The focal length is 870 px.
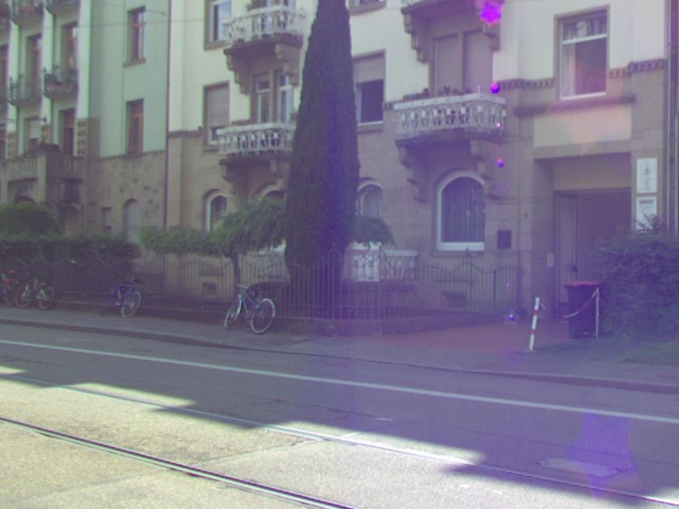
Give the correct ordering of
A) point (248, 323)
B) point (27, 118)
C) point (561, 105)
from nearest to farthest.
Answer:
point (248, 323), point (561, 105), point (27, 118)

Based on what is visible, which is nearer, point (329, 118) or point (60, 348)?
point (60, 348)

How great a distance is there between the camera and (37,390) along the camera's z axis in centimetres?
1065

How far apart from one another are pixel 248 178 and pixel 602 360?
1770 cm

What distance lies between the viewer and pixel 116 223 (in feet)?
116

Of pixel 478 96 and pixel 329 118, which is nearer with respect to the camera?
pixel 329 118

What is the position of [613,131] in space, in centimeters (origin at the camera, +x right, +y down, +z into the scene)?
(624, -274, 1912)

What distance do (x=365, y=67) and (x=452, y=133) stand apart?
4.74 m

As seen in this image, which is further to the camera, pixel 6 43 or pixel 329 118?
pixel 6 43

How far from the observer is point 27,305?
26.5 metres

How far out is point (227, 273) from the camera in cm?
3021

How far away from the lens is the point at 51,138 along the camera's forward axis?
38462 mm

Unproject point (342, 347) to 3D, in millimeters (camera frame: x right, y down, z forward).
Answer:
(108, 1644, 16235)

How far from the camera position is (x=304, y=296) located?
19.0 meters

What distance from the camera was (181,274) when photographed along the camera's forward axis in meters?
31.9

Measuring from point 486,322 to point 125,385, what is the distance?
411 inches

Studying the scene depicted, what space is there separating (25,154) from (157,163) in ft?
25.6

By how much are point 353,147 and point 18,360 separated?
7830mm

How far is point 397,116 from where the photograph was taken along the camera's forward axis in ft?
80.8

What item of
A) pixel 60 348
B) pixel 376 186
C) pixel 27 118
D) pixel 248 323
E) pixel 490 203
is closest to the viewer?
pixel 60 348

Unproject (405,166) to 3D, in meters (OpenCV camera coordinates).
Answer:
(1.78, -2.25, 22.83)

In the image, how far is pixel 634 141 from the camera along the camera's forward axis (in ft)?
61.2

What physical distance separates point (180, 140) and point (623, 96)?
17612 mm
